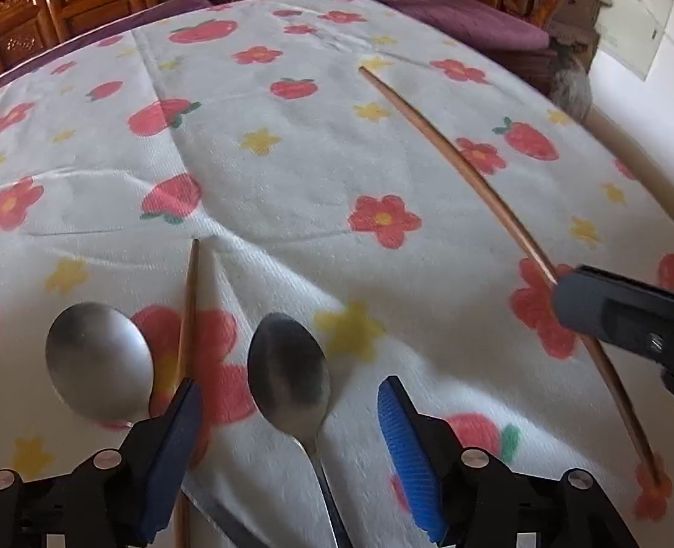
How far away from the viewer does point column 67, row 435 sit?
Depth: 113 millimeters.
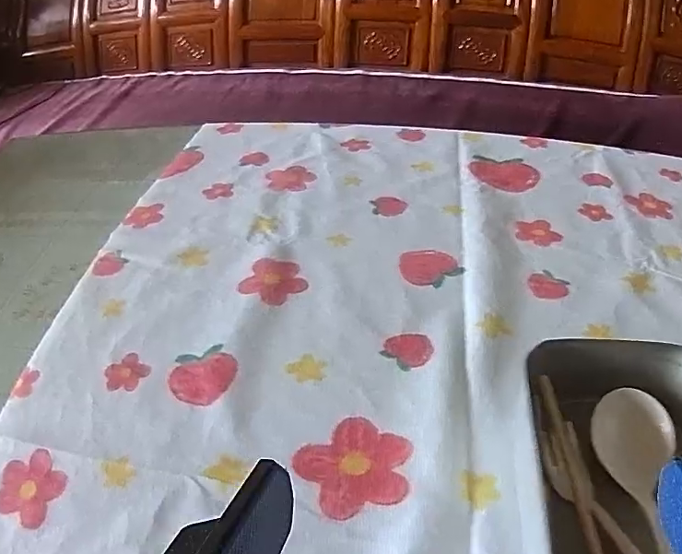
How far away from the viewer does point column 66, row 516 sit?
Depth: 292 millimeters.
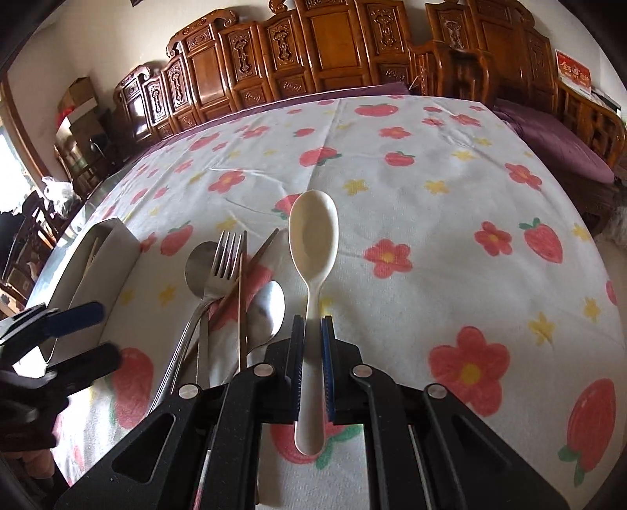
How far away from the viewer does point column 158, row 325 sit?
Depth: 180 millimeters.
